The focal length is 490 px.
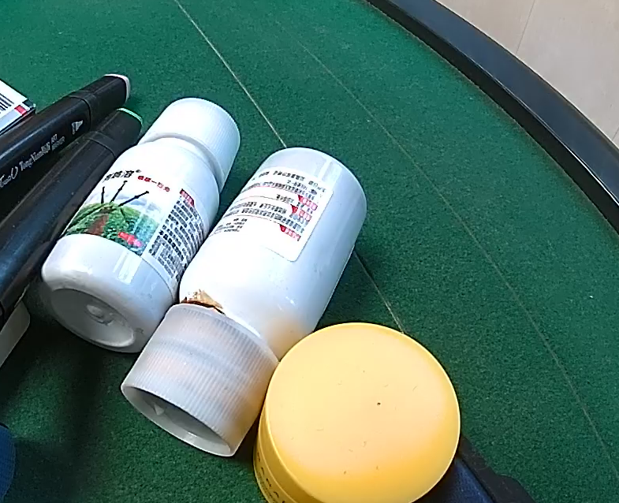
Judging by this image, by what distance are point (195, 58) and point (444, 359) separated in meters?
0.187

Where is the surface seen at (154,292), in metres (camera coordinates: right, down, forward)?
(-0.035, 0.009, 0.105)

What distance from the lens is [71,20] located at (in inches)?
9.98

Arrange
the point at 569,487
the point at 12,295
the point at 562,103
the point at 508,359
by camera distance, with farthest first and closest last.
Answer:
the point at 562,103 → the point at 508,359 → the point at 569,487 → the point at 12,295

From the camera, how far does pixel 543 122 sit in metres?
0.227

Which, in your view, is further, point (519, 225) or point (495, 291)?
point (519, 225)

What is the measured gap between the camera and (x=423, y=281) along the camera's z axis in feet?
0.511

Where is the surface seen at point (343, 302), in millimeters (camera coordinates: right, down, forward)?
(10, 15, 145)

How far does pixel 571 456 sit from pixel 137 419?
127 mm

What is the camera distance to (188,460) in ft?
0.351

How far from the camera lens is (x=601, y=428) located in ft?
0.428

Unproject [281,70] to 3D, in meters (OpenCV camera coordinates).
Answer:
(-0.011, -0.090, 0.231)

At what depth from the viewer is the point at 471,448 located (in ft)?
0.317

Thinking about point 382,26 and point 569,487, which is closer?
point 569,487

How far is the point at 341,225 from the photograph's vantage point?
0.123 metres

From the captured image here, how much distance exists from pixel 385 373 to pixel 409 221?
0.090m

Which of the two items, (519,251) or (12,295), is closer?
(12,295)

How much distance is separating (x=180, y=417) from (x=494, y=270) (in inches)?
4.67

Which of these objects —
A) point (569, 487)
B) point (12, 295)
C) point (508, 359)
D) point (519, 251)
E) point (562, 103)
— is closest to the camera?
point (12, 295)

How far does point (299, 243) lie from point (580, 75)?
988mm

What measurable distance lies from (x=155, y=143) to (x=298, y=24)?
7.17 inches

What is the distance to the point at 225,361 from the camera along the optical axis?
96 mm

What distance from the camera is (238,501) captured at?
0.337ft
